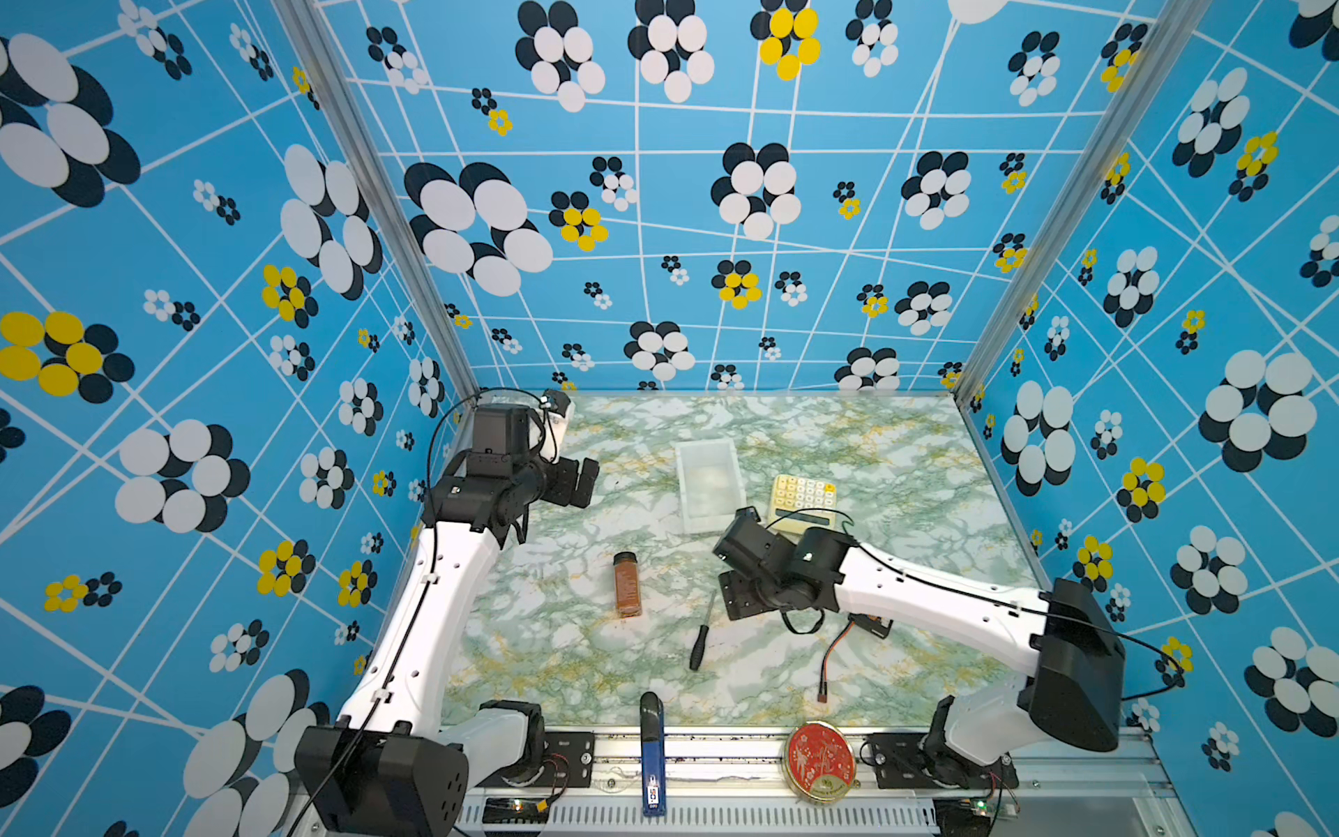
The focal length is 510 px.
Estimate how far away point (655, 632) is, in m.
0.88
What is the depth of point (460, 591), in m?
0.47
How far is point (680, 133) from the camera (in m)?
0.83
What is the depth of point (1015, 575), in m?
0.93
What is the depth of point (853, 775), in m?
0.71
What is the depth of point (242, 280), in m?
0.64
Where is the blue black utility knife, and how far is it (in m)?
(651, 709), 0.759 m
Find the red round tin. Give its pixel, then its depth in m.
(821, 759), 0.718 m
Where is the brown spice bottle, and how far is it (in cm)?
(627, 570), 91.0 cm
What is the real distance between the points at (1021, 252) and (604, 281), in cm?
80.8
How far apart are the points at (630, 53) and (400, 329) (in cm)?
63.0
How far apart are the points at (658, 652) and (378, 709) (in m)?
0.51
